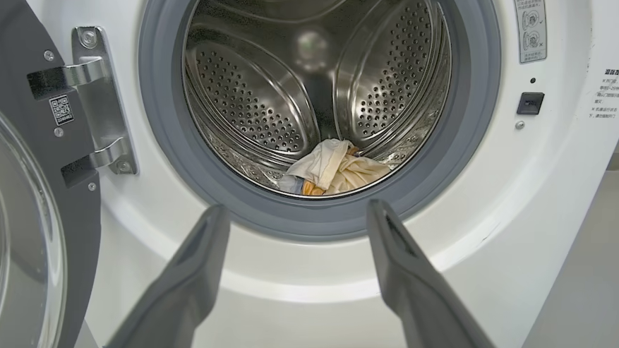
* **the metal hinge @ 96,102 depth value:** 30.2 cm
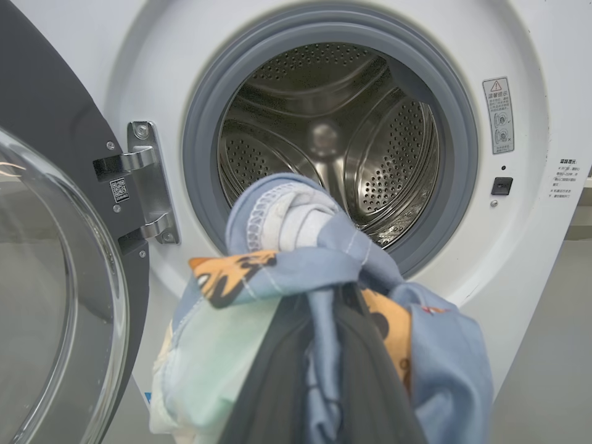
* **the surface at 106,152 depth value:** 27.7 cm
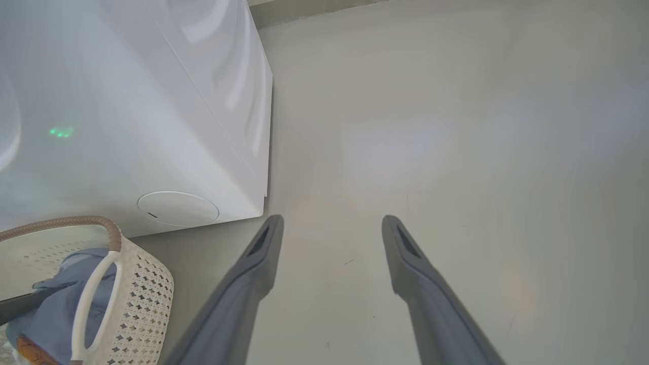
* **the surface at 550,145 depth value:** 39.3 cm
